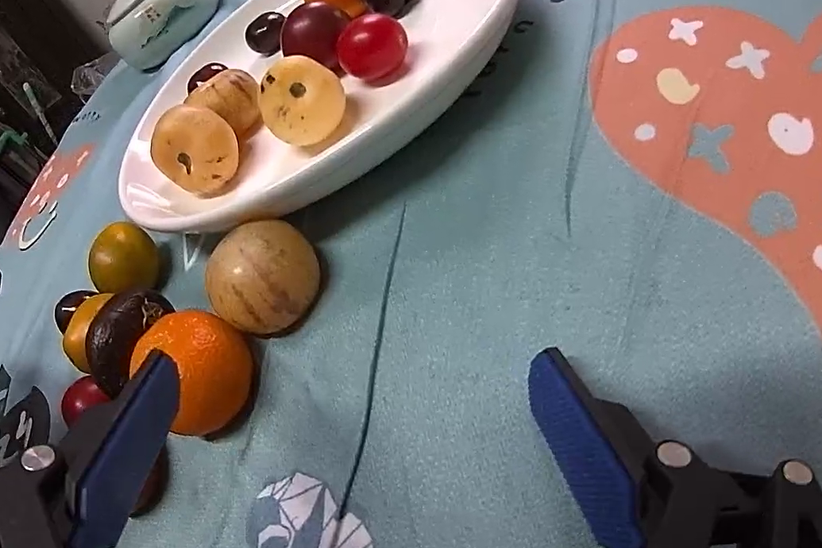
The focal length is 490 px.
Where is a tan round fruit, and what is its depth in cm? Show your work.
Position in the image: (264, 269)
Opposite edges: (229, 321), (297, 231)
Span in the image = sqrt((297 - 229)^2 + (321 - 231)^2) = 113 px
Physical span: about 3.9 cm
Distance = focal length * physical span / span in the image = 490 * 3.9 / 113 = 16.9 cm
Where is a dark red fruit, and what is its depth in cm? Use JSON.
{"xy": [313, 29], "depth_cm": 22.4}
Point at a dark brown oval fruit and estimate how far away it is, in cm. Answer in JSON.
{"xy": [127, 316], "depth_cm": 16.8}
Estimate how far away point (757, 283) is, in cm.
9.3
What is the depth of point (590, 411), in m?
0.081
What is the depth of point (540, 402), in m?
0.102
